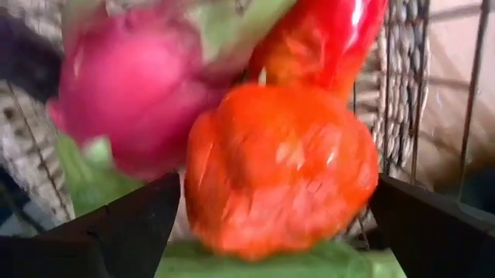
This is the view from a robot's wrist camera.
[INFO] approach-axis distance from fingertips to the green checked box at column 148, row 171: can't see any green checked box
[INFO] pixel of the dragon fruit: column 132, row 85
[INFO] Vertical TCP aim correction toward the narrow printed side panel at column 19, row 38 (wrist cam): no narrow printed side panel visible
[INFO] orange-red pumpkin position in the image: column 279, row 170
